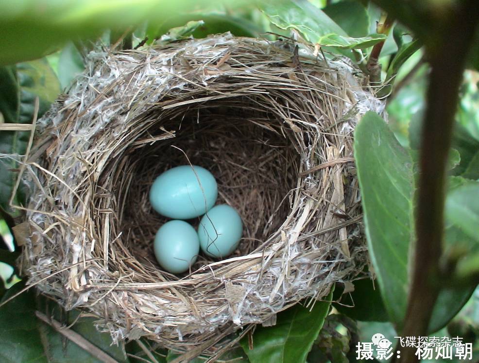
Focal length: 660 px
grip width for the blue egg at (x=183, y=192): 0.02 meters
